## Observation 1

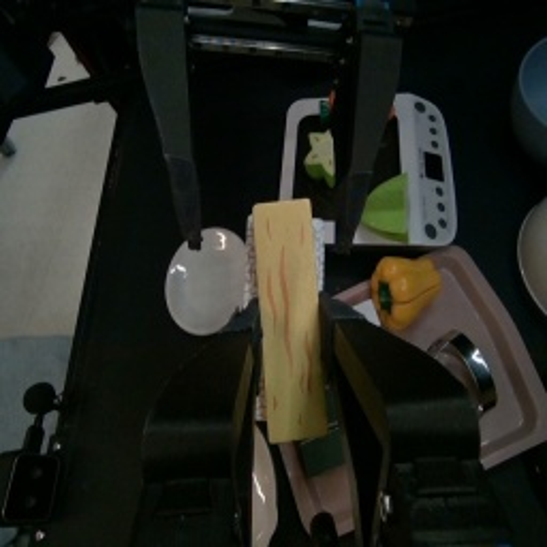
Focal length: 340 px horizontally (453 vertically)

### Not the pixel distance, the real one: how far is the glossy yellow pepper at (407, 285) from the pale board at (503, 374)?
Approximately 11 centimetres.

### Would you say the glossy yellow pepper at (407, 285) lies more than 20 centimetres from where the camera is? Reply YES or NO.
YES

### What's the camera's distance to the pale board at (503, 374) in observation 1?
That's 30 centimetres.

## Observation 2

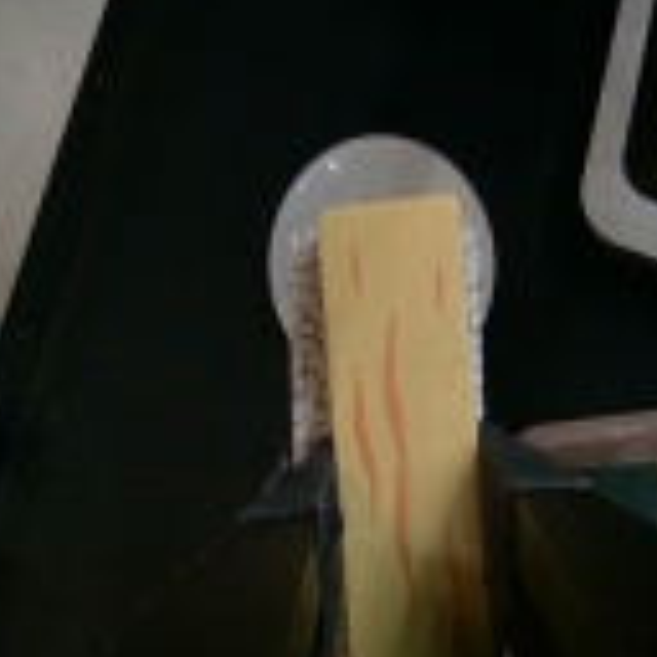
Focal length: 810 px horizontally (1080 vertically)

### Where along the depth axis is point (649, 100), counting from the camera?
Around 34 centimetres.

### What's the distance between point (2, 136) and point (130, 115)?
82 centimetres or so.

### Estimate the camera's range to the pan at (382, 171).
I'd estimate 37 centimetres.

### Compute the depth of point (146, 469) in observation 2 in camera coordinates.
Its depth is about 33 centimetres.

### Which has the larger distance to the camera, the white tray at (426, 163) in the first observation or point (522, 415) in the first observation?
That's the white tray at (426, 163) in the first observation.

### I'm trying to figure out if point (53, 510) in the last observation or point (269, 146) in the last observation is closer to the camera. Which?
The closer one is point (53, 510) in the last observation.

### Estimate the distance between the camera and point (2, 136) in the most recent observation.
About 112 centimetres from the camera.

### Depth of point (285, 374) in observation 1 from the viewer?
12 centimetres, roughly.

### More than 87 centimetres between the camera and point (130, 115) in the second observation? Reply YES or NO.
NO

